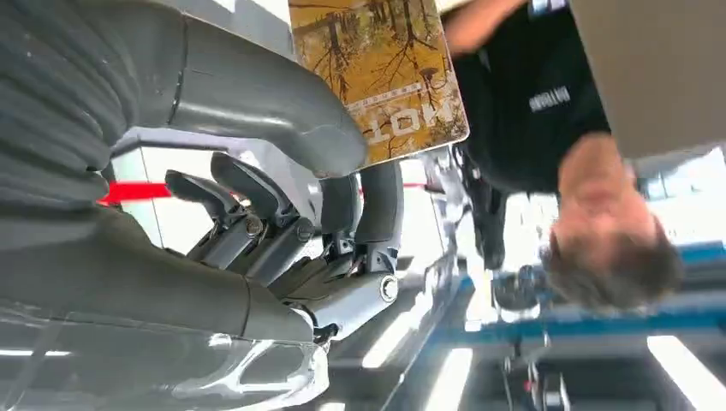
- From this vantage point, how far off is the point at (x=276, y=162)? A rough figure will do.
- Approximately 131 centimetres.
